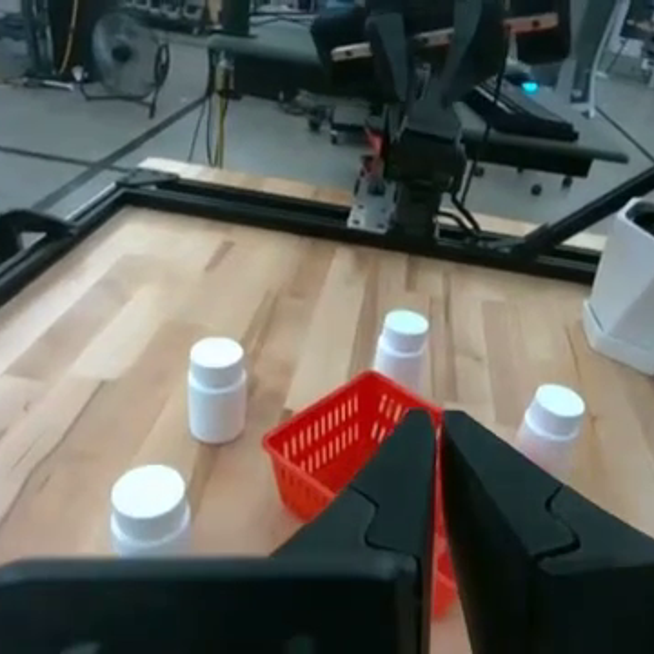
If I nudge the bottle @ (x=217, y=378) closer to the cap @ (x=554, y=411), which way does it travel in the photo, left or right?
Answer:
right
Moving the bottle @ (x=217, y=378) away from the photo's centre by pulling: which side is the puller on, left or right?
Answer:
left
